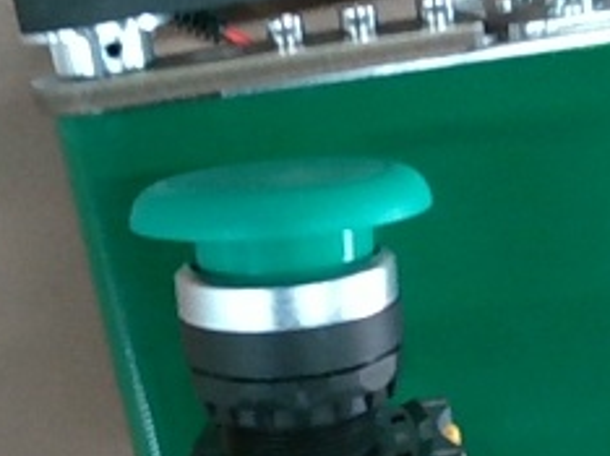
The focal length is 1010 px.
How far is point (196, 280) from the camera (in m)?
0.126
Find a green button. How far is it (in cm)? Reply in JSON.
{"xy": [288, 220], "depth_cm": 12.2}
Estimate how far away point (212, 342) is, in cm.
12.5
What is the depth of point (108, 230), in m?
0.187
